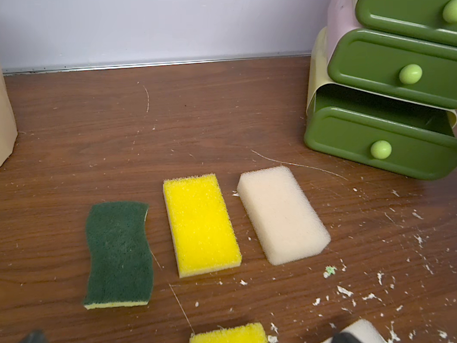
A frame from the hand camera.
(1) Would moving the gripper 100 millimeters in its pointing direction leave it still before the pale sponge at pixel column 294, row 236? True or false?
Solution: true
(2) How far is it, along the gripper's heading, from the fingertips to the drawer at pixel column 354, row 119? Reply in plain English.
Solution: Looks like 320 millimeters.
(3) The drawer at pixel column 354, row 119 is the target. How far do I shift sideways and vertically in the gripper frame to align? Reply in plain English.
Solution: Aligning the claw with the drawer at pixel column 354, row 119 in the tool frame takes 231 millimeters right and 33 millimeters down.
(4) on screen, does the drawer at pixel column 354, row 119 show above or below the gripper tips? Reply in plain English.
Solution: In the image, the drawer at pixel column 354, row 119 is above the gripper tips.
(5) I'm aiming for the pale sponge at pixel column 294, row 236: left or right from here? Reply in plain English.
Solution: My answer: right.
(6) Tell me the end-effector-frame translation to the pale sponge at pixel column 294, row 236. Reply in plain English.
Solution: Shift 124 millimeters right, 125 millimeters down and 202 millimeters forward.
